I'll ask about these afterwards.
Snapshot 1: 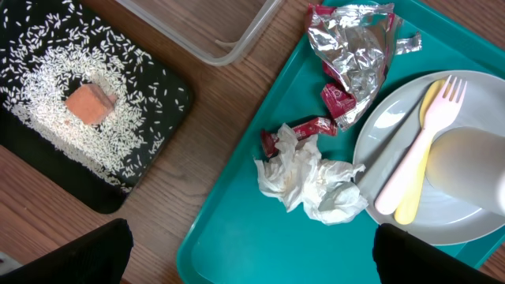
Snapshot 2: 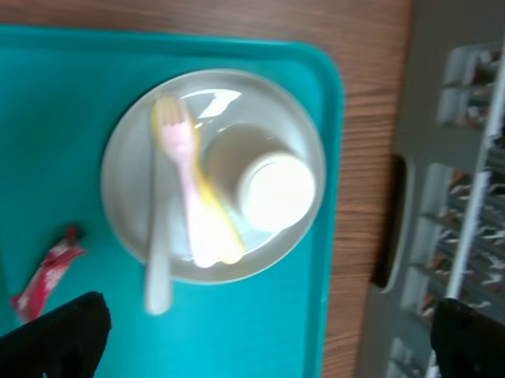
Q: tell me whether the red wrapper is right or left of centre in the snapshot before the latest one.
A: right
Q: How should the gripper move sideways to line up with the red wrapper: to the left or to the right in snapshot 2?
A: left
